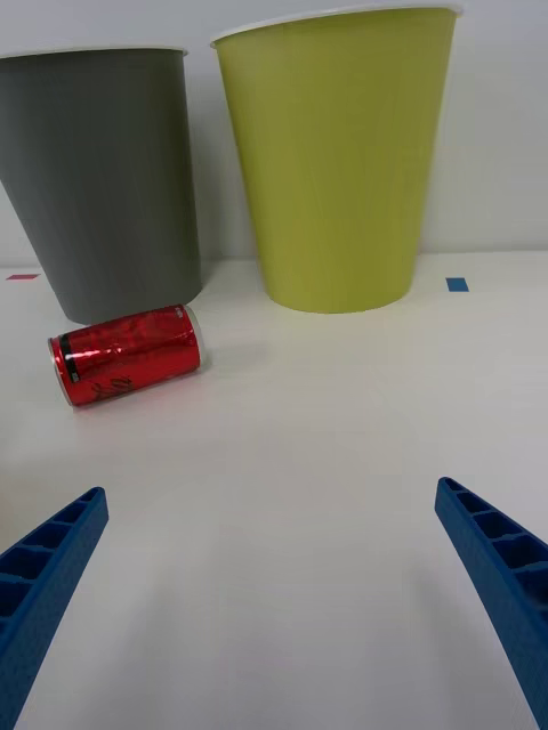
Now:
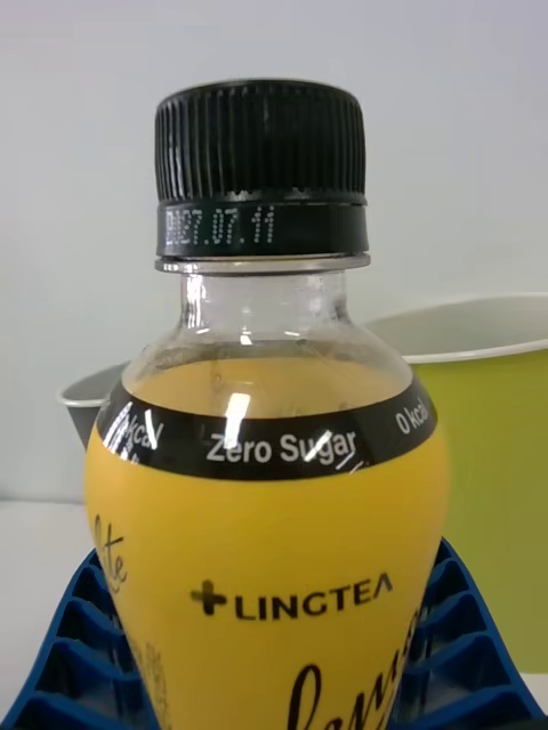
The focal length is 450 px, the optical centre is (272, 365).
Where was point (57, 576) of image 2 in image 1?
out of view
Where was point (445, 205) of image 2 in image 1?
out of view
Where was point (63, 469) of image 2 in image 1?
out of view
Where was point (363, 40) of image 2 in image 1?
out of view
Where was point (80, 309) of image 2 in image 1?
out of view
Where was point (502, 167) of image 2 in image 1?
out of view
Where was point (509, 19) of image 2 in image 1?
out of view
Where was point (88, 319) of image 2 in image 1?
out of view
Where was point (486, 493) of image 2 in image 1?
[337, 151]
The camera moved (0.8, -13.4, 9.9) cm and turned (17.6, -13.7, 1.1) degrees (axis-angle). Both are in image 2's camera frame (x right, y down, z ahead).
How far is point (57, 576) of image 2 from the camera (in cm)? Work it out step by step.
Same point in image 1: out of view, so can't triangulate
Depth by eye ≈ 51.9 cm
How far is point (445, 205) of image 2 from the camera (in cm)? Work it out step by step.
Same point in image 1: out of view, so can't triangulate
Depth by eye ≈ 38.8 cm
